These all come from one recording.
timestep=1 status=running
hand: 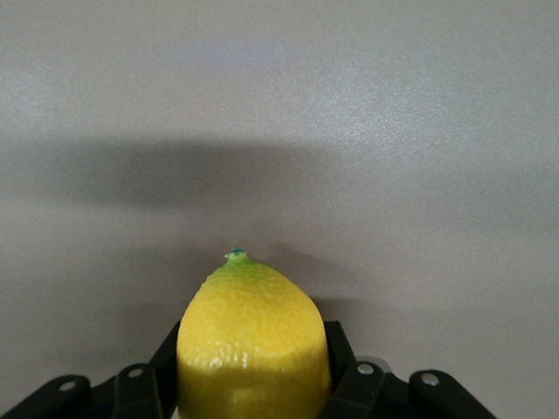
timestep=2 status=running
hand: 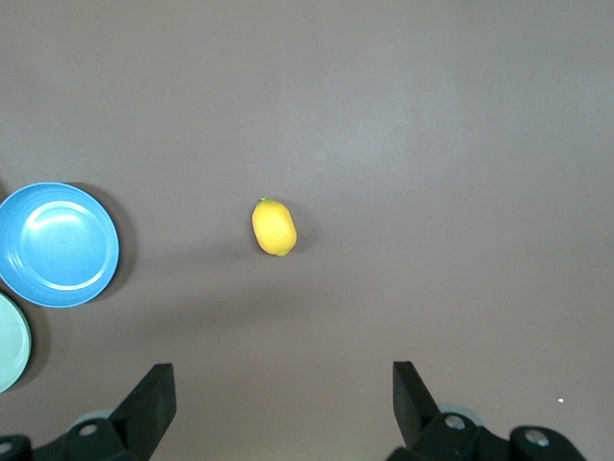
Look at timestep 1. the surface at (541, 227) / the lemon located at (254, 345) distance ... 14.3 centimeters
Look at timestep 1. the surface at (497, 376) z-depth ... 17.3 centimeters
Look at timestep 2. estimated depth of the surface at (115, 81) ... 56.0 centimeters
